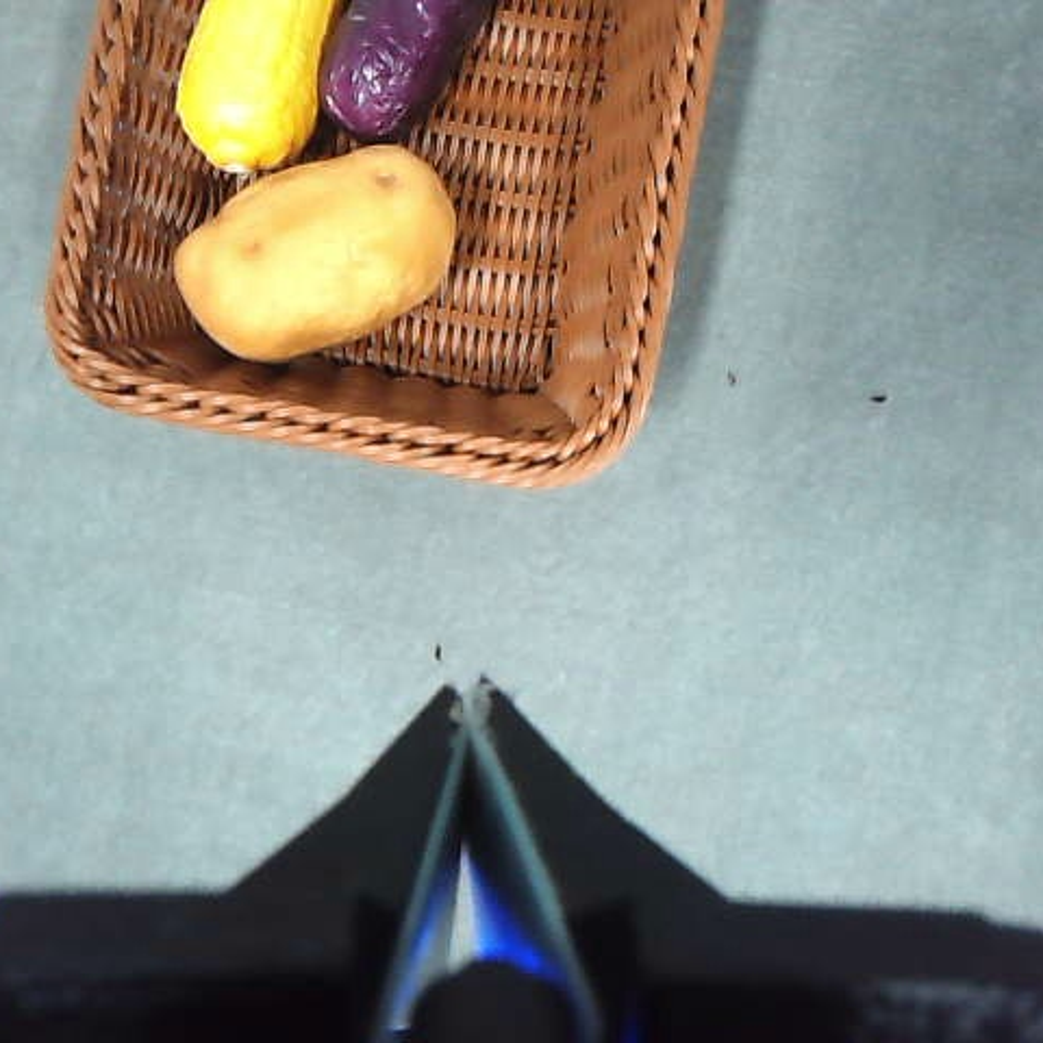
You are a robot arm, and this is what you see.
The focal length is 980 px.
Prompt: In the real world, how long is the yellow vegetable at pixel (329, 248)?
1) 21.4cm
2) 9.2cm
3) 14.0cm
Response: 2

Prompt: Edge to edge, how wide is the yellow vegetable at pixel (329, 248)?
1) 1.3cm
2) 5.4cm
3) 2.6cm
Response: 2

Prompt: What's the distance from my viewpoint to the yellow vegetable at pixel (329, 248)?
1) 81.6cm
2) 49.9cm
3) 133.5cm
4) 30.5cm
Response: 4

